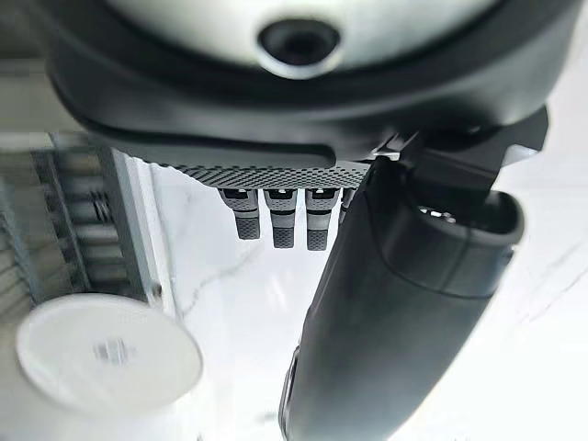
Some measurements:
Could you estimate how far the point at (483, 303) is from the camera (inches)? 2.6 in.
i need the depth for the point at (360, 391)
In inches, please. 3.2 in.
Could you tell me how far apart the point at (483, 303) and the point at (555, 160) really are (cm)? 65.6 cm.
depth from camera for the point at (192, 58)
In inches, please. 1.9 in.
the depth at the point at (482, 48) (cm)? 4.5 cm.
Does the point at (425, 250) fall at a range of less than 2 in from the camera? No.
